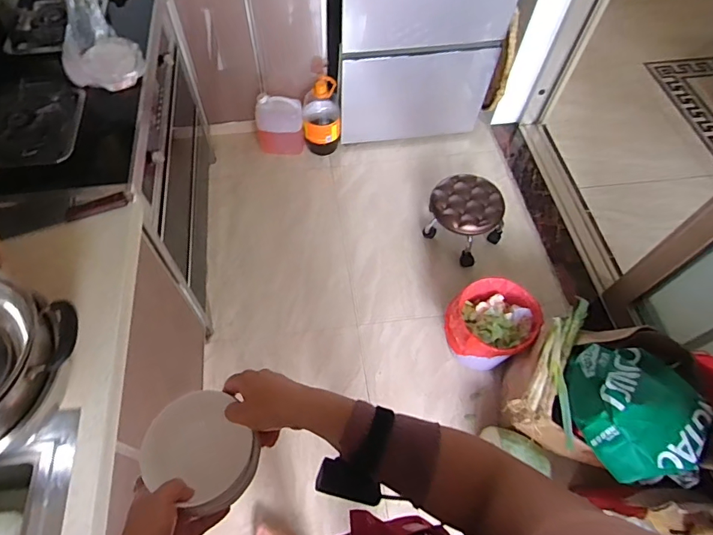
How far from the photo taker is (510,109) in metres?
1.982

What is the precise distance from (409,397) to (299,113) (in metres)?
1.179

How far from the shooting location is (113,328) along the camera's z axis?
2.433 feet

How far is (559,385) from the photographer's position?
116.6 cm

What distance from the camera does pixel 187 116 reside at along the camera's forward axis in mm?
1576

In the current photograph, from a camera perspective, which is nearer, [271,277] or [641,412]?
[641,412]

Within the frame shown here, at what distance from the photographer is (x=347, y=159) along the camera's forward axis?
6.453 feet

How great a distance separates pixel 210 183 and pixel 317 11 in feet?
2.586

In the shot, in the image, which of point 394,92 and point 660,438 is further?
point 394,92

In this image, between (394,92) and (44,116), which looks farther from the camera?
(394,92)

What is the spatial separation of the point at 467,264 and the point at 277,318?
2.395 ft

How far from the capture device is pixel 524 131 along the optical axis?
6.645ft

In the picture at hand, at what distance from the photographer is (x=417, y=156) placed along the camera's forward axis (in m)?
1.973

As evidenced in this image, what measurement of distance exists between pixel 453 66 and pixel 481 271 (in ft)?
3.295

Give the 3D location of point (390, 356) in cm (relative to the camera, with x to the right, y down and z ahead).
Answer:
(11.4, 30.7, 152.8)

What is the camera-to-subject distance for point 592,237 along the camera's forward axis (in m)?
1.713

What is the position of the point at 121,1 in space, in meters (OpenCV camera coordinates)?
(-0.825, -0.932, 1.488)

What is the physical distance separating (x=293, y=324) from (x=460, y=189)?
782 millimetres

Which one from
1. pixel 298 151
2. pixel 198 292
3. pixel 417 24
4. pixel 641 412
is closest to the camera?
pixel 641 412

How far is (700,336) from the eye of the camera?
1.385 metres

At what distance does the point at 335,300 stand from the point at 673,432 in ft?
3.252

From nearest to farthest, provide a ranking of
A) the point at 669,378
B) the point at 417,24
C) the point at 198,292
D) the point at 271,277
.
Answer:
1. the point at 669,378
2. the point at 198,292
3. the point at 271,277
4. the point at 417,24

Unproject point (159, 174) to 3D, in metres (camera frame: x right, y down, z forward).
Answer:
(-0.521, -0.244, 1.126)
